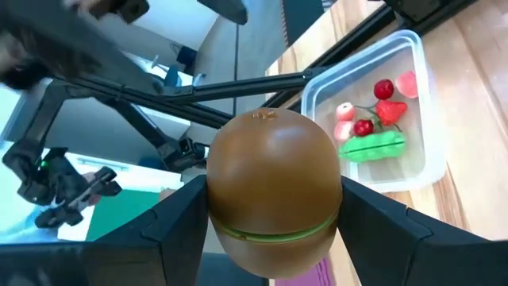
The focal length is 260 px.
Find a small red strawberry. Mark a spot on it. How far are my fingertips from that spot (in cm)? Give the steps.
Where the fingertips would meet: pixel (277, 185), depth ~ 10.9 cm
Small red strawberry: pixel (390, 110), depth ~ 30.5 cm
Forward = object depth - fingertip depth = 30.5 - 10.9 = 19.6 cm
Right of the fingertips ~ 15.4 cm
Down from the fingertips ~ -5.6 cm
Total distance = sqrt(forward**2 + right**2 + down**2) = sqrt(19.6**2 + 15.4**2 + (-5.6)**2) = 25.5 cm
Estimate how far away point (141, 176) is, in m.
3.361
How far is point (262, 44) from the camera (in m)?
2.310
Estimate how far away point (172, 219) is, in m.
0.067
